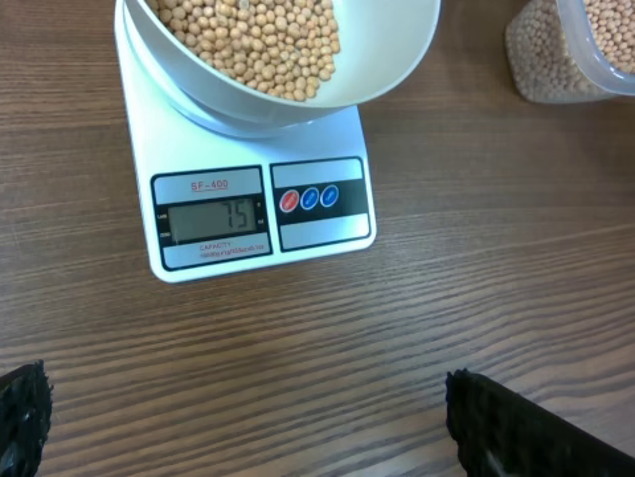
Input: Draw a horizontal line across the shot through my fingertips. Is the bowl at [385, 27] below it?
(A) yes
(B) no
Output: B
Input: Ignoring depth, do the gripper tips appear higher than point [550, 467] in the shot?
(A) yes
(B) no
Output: A
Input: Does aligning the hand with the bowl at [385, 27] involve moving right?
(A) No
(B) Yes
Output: B
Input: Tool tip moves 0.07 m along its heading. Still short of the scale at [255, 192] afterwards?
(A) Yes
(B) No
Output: A
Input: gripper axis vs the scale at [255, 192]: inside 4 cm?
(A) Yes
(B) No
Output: A
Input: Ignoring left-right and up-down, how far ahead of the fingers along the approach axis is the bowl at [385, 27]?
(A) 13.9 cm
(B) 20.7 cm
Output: B
